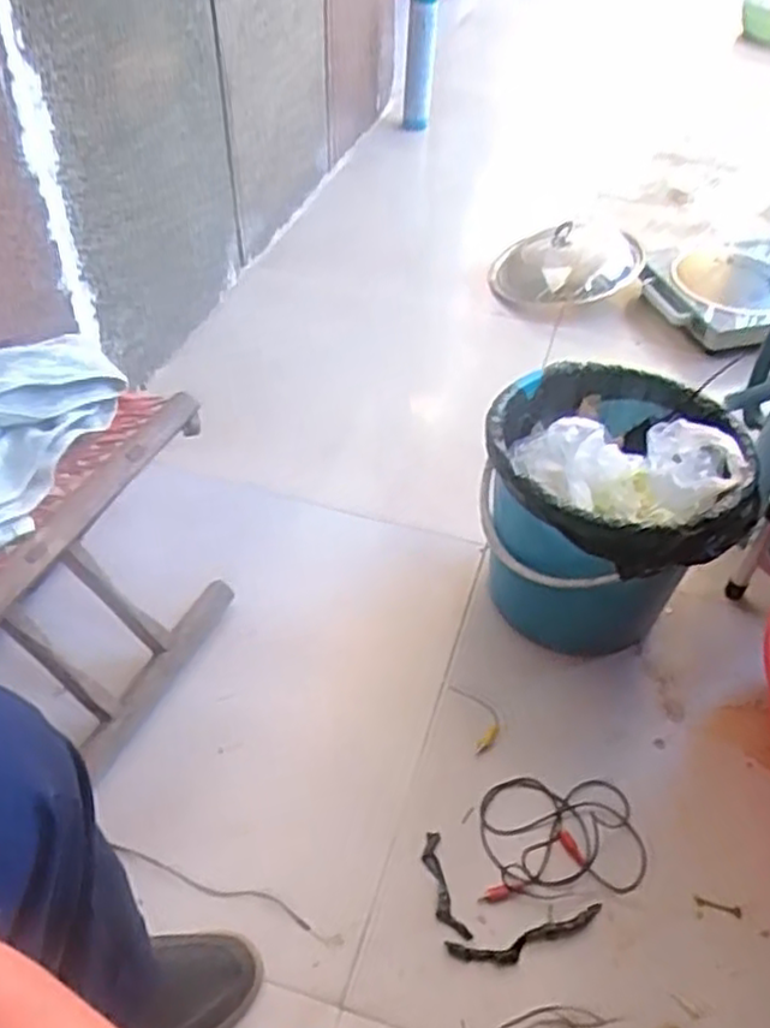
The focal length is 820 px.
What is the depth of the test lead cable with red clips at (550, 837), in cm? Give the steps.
Endpoints: (480, 841), (643, 841)
Physical size ≈ 16.5 cm
Apparent size = 643 - 480 = 163 px
Depth = focal length × physical size / apparent size = 820 × 16.5 / 163 = 83.0 cm
